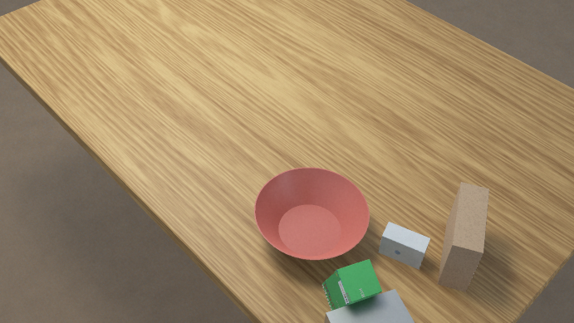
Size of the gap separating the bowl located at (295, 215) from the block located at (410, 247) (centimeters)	2.4
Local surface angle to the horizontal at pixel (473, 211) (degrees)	0
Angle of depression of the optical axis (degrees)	48
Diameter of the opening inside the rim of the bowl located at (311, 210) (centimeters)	16.6
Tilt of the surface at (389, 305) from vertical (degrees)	90
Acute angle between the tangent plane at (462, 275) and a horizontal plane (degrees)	90
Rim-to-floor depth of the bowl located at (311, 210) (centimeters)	4.7
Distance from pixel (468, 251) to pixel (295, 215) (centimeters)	26.6
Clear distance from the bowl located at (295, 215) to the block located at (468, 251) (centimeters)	11.3
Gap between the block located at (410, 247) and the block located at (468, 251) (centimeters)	2.4
